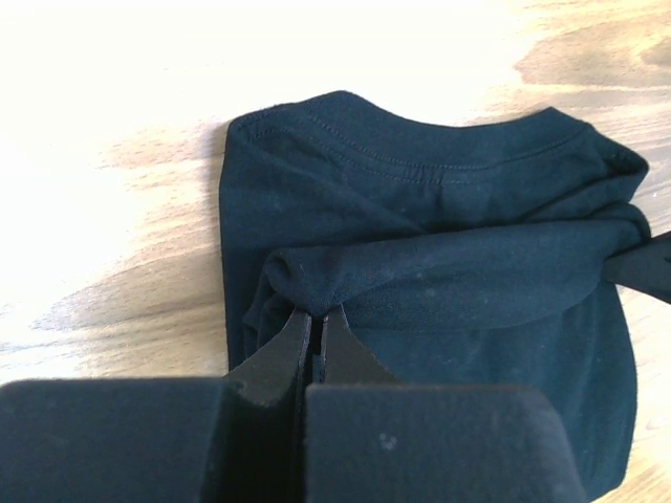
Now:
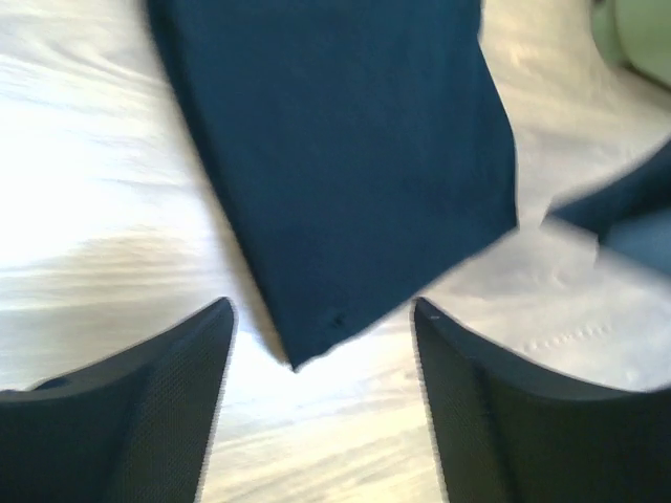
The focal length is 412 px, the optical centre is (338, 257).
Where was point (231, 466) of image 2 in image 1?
out of view
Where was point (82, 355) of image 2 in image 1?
out of view
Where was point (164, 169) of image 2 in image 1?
hidden
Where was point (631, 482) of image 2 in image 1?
on the gripper
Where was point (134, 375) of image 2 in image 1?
on the gripper
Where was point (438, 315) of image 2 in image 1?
on the gripper
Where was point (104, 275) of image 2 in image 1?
out of view
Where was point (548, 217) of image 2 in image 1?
moved
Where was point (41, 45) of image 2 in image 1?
out of view
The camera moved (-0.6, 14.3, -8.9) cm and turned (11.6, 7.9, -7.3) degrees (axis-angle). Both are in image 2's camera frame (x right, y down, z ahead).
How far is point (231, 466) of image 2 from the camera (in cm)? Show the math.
Match in image 1: out of view, so can't triangulate
Depth by eye ≈ 26.2 cm
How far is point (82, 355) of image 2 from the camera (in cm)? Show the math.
Match in image 1: out of view, so can't triangulate
Depth by eye ≈ 21.5 cm
